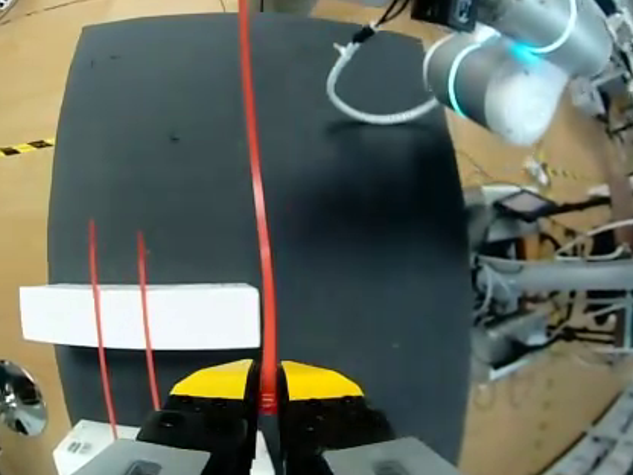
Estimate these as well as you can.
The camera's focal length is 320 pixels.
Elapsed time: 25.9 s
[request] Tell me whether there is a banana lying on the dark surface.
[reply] No, there is no banana on the dark surface.
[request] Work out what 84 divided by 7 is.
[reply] 84 divided by 7 is 12.
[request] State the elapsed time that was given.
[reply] 25.9 s
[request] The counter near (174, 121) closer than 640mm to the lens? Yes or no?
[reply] yes
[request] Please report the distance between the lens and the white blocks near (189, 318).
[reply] approximately 301mm
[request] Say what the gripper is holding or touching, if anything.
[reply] The gripper is holding a long red strip between its yellow-tipped fingers.
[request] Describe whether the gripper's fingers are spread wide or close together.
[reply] Close together
